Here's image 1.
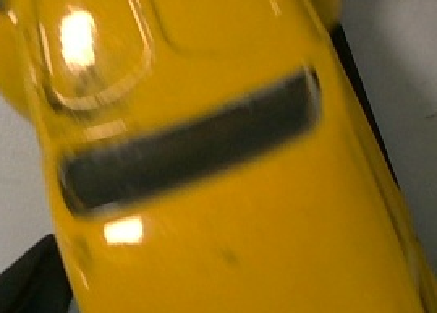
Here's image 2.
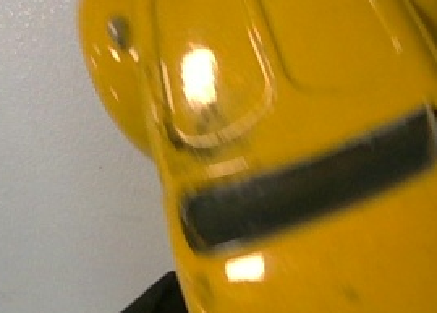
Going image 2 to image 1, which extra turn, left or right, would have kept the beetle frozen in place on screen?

left

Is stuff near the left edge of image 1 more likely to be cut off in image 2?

no

